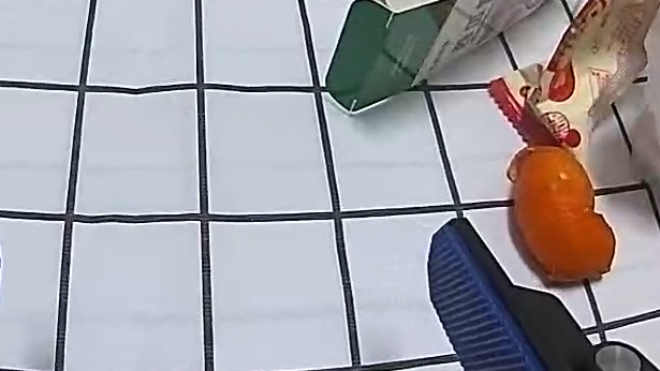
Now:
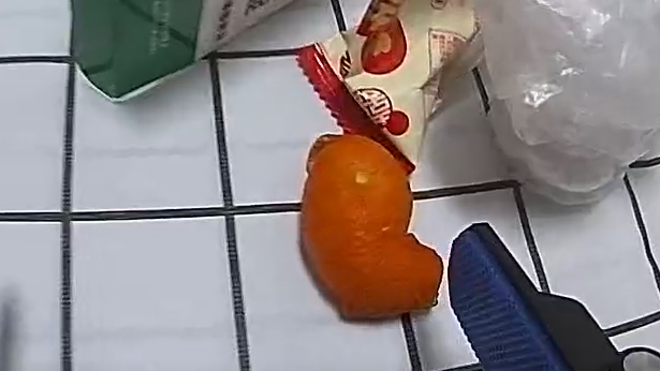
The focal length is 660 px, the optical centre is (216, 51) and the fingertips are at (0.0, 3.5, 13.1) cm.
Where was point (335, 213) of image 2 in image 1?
[548, 206]
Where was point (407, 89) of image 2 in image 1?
[579, 113]
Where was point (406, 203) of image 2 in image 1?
[591, 198]
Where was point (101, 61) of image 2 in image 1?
[350, 88]
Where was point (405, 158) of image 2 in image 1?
[581, 164]
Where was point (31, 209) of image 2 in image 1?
[307, 210]
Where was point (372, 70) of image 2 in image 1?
[554, 98]
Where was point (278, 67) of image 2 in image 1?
[472, 96]
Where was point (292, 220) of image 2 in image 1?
[504, 213]
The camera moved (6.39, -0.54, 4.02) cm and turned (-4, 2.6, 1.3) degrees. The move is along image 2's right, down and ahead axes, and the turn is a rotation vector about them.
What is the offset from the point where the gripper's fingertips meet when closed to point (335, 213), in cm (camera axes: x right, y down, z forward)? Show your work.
Same point in image 1: (548, 206)
Lens distortion: too large to triangulate
Depth by eye: about 13.8 cm
Right of the camera: about 2.6 cm
Down from the camera: about 3.5 cm
From the fingertips = (right, down, depth) - fingertips = (2.6, 3.5, 13.8) - (0.0, 3.5, 13.1) = (2.6, 0.0, 0.7) cm
If I closed now, would that point be between the fingertips? maybe
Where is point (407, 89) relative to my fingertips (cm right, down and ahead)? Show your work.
Same point in image 1: (579, 113)
Lens distortion: too large to triangulate
Depth by eye: about 16.2 cm
Right of the camera = (x - centre x) * depth / focal length = (407 - 216) * 16.2 / 660 = 4.7 cm
Down from the camera = (y - centre y) * depth / focal length = (89 - 51) * 16.2 / 660 = 0.9 cm
From the fingertips = (right, down, depth) - fingertips = (4.7, 0.9, 16.2) - (0.0, 3.5, 13.1) = (4.7, -2.6, 3.1) cm
If I closed now, would that point be between the fingertips? no
